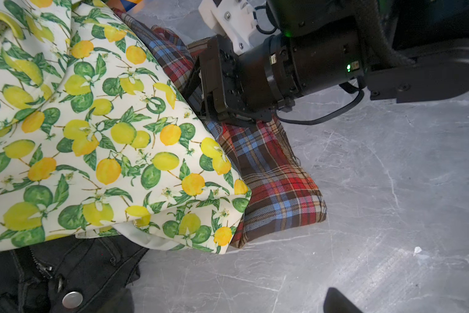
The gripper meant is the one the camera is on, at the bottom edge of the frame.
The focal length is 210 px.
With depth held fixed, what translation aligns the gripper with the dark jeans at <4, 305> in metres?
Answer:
I'd say 0.226 m to the left and 0.110 m down.
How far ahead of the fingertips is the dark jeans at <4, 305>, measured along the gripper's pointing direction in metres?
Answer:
The dark jeans at <4, 305> are 0.076 m ahead.
